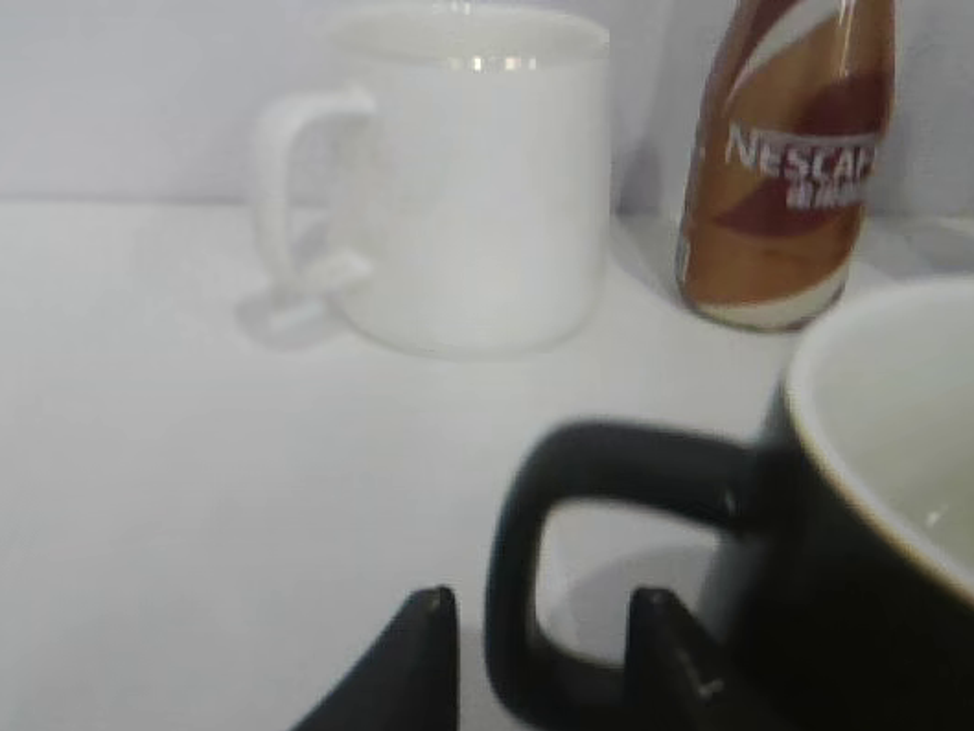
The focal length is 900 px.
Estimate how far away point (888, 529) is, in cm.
8.5
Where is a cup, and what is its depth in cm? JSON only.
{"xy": [912, 579], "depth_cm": 8.4}
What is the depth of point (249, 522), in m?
0.205
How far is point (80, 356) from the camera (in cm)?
26.2
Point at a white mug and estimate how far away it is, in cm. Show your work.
Location: (470, 207)
Opposite edges: (259, 173), (609, 183)
Span in pixels = sqrt((609 - 259)^2 + (183 - 173)^2) = 350 px
Physical span ≈ 10.4 cm
Depth = focal length * physical span / span in pixels = 900 * 10.4 / 350 = 26.7 cm
